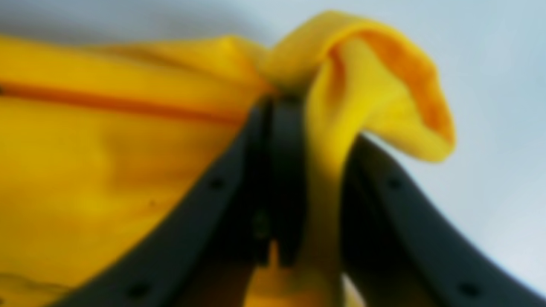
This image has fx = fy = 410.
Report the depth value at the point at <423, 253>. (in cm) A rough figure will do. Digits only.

6

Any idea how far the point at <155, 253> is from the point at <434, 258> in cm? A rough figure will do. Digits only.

4

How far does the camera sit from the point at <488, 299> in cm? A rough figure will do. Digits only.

5

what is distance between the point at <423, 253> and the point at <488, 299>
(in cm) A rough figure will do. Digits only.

1

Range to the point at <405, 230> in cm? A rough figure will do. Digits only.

7

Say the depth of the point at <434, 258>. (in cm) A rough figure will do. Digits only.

6

